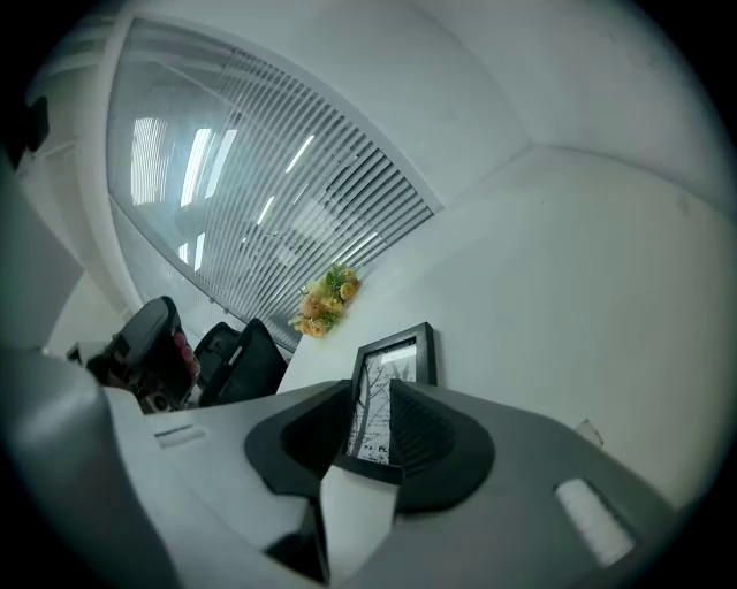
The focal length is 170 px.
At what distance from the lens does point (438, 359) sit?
0.17 metres

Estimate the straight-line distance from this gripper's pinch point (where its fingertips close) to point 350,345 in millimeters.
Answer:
213

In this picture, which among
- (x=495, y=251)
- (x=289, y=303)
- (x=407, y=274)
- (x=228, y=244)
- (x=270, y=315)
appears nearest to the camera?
(x=495, y=251)

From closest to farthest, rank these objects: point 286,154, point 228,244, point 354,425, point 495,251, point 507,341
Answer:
point 507,341
point 354,425
point 495,251
point 286,154
point 228,244

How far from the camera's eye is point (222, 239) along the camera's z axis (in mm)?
590

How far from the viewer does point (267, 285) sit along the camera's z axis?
73.1cm

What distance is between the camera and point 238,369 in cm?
62.4

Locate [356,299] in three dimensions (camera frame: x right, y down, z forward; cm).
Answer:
(-3.0, 1.5, 43.0)

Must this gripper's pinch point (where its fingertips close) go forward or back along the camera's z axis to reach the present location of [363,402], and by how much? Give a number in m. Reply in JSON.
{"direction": "forward", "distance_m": 0.085}

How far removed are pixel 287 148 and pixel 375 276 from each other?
1.438 feet

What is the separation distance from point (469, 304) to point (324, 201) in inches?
18.49

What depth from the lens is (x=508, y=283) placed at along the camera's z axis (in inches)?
6.36

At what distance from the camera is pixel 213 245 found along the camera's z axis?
0.61 m

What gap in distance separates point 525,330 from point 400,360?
0.14 m

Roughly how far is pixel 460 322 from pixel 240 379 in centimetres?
86.5

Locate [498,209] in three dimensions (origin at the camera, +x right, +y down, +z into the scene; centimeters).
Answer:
(22.4, -14.5, 24.4)

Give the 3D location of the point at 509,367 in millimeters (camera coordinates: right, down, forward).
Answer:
(117, 62, 115)

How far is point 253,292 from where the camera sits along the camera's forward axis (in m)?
0.78

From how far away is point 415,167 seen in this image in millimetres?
356

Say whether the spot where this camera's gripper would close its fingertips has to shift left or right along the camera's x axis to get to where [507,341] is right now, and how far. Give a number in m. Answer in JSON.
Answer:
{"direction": "right", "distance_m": 0.132}

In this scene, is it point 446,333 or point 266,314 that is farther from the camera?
point 266,314

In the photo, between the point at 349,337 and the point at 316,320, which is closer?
the point at 349,337

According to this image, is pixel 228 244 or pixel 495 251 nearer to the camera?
pixel 495 251

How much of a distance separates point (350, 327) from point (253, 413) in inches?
12.11

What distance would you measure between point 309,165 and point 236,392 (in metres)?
0.90

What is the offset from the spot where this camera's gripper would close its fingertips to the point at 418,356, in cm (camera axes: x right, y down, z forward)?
(6.1, 1.5, 7.3)

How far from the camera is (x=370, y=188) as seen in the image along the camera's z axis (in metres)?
0.43
